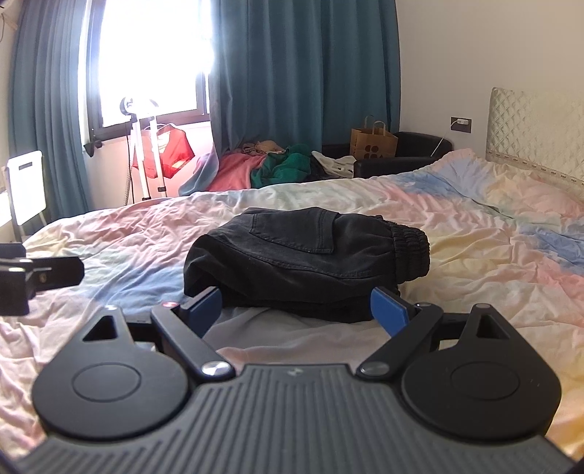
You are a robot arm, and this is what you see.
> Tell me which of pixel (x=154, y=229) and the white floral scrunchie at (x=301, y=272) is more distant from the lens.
I can't spot any white floral scrunchie.
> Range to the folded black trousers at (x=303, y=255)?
39.5 cm
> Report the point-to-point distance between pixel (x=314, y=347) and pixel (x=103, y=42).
241.8 cm
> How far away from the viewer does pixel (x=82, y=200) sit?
152.3 cm
